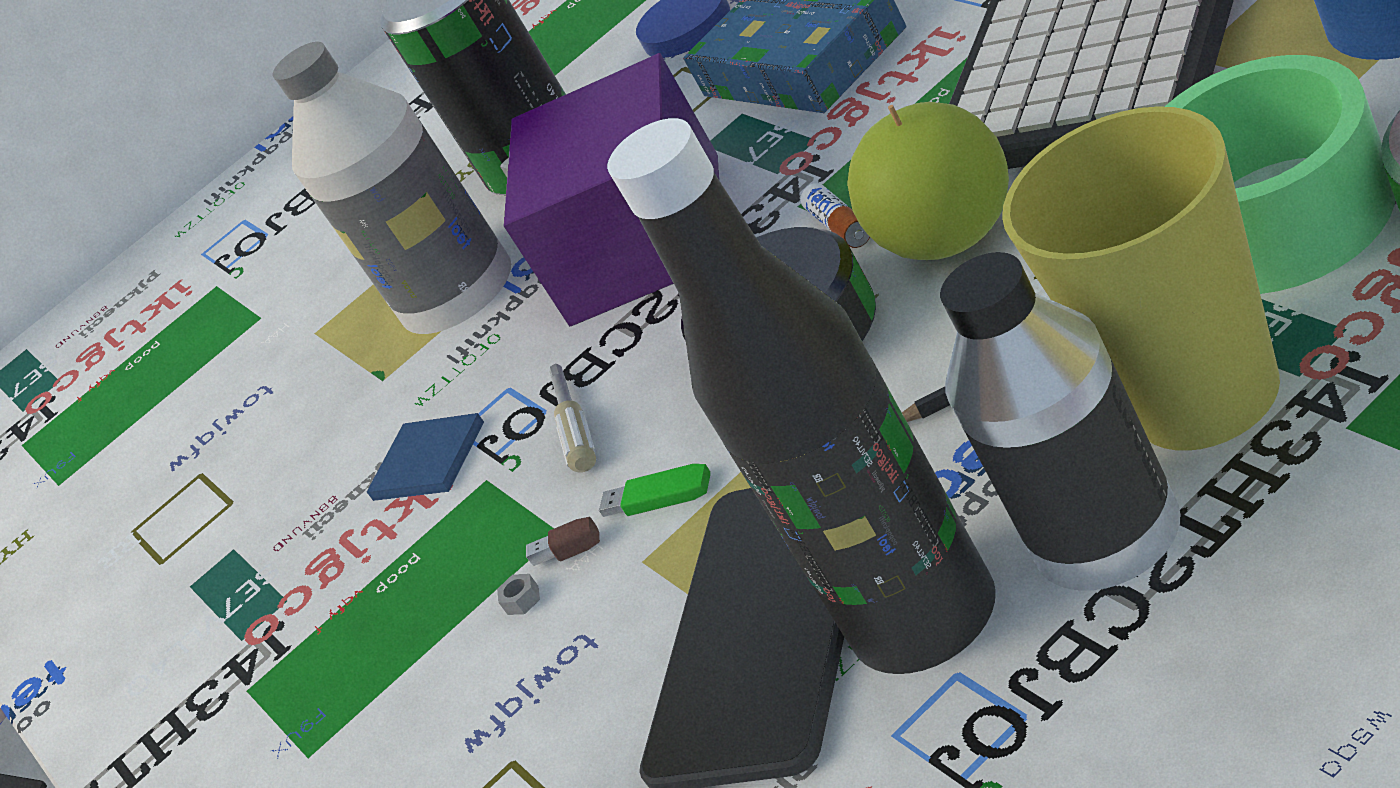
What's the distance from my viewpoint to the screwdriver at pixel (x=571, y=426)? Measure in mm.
1003 millimeters
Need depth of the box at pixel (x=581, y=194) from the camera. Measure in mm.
1044 millimeters
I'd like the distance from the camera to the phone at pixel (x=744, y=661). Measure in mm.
843 millimeters
